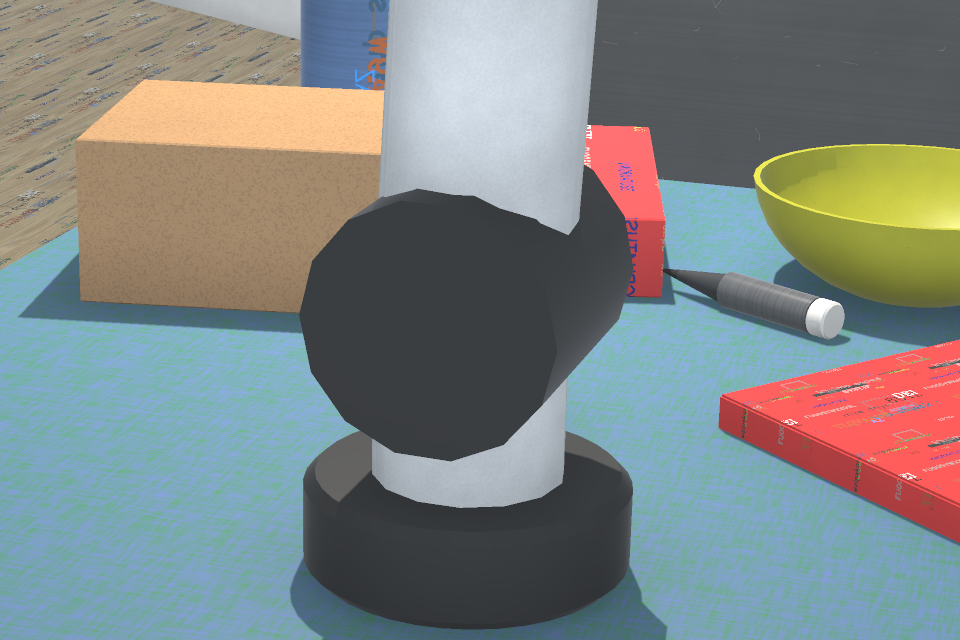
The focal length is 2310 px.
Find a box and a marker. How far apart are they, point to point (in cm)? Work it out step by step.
Box: at (221, 191), depth ≈ 105.4 cm
Marker: at (767, 301), depth ≈ 106.5 cm
Difference across the image ≈ 25.6 cm
Depth difference = 106.5 - 105.4 = 1.1 cm
Straight-line distance = √(difference across the image² + depth difference²) = √(25.6² + 1.1²) = 25.6 cm
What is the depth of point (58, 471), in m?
0.880
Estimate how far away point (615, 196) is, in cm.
113.0
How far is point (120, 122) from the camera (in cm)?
108.5
